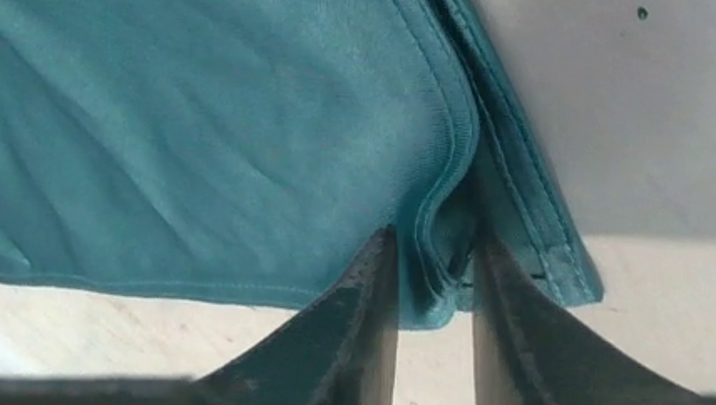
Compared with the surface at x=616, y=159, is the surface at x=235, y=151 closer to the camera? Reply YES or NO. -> NO.
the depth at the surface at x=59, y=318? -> About 378 millimeters.
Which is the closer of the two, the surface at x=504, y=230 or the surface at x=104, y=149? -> The surface at x=504, y=230.
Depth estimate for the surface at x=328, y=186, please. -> About 168 millimeters.
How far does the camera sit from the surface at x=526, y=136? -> About 127 millimeters.
